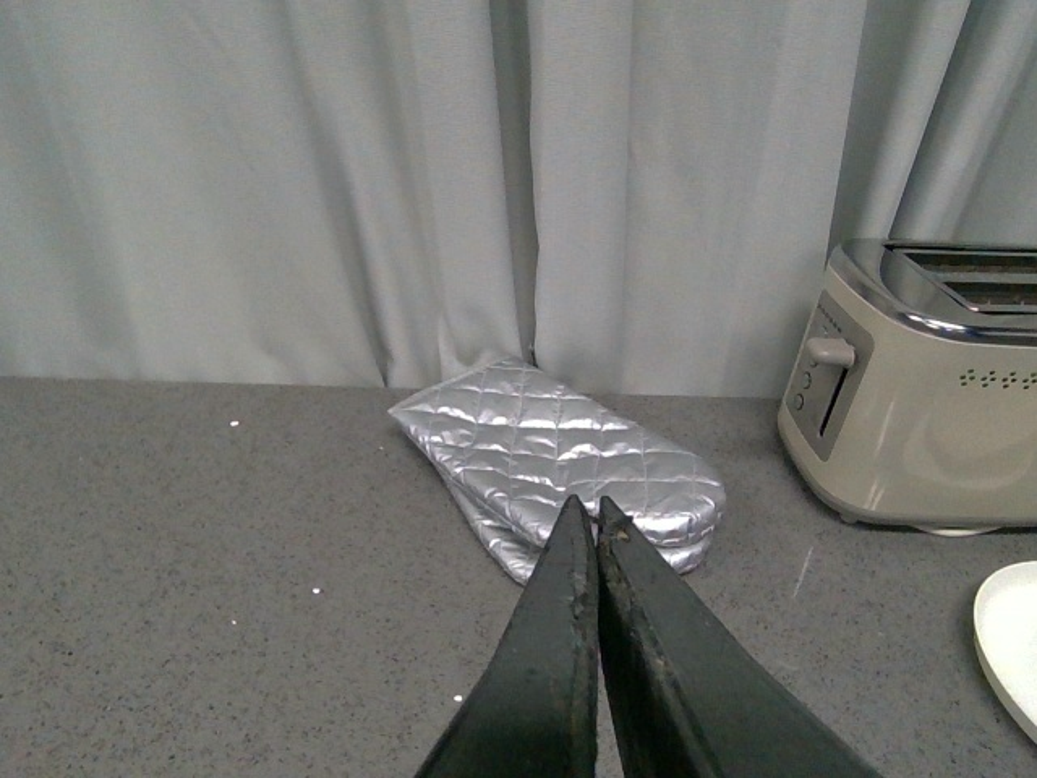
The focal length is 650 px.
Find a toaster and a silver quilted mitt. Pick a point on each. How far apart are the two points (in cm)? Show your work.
Toaster: pixel (909, 409), depth ≈ 44.1 cm
Silver quilted mitt: pixel (512, 441), depth ≈ 54.5 cm
Offset in the image plane ≈ 27.5 cm
Depth offset = 54.5 − 44.1 = 10.4 cm
Straight-line distance = √(offset in the image plane² + depth offset²) = √(27.5² + 10.4²) = 29.4 cm
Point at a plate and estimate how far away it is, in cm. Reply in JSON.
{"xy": [1007, 600], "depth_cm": 44.2}
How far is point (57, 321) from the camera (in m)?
0.63
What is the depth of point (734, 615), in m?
0.44
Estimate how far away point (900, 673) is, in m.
0.41
